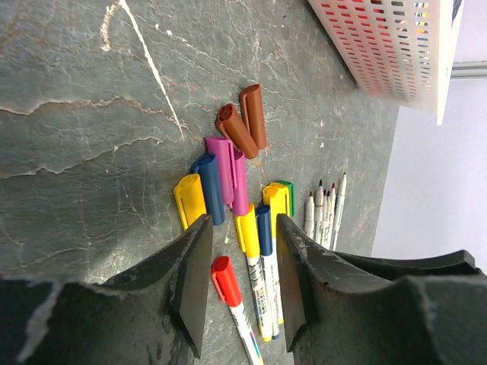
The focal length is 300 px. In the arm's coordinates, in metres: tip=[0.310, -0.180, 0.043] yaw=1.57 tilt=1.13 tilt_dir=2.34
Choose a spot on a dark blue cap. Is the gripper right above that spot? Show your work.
Dark blue cap: pixel (262, 212)
Where the gripper would land: (192, 209)
Offset right in the image ~ 0.065 m
Offset up in the image ~ -0.018 m
Image right, in the arm's axes = (cos(yaw), sin(yaw)) = (cos(1.57), sin(1.57)) = (0.001, 1.000)
Image up, in the arm's axes = (-sin(yaw), cos(yaw)) = (-1.000, 0.001)
Move = offset right * image right + offset up * image up = 0.065 * (0.001, 1.000) + (-0.018) * (-1.000, 0.001) = (0.018, 0.065) m
New position = tip + move = (0.310, -0.180) + (0.018, 0.065) = (0.328, -0.115) m
Length of the move = sqrt(0.018**2 + 0.065**2) = 0.067 m
Lined up (within 0.02 m)? 0.067 >= 0.02, so no
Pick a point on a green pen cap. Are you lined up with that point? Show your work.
Green pen cap: pixel (288, 184)
Where the gripper would land: (192, 209)
Offset right in the image ~ 0.102 m
Offset up in the image ~ -0.003 m
Image right, in the arm's axes = (cos(yaw), sin(yaw)) = (cos(1.57), sin(1.57)) = (0.001, 1.000)
Image up, in the arm's axes = (-sin(yaw), cos(yaw)) = (-1.000, 0.001)
Move = offset right * image right + offset up * image up = 0.102 * (0.001, 1.000) + (-0.003) * (-1.000, 0.001) = (0.003, 0.102) m
New position = tip + move = (0.310, -0.180) + (0.003, 0.102) = (0.313, -0.078) m
Length of the move = sqrt(0.003**2 + 0.102**2) = 0.102 m
Lined up (within 0.02 m)? 0.102 >= 0.02, so no
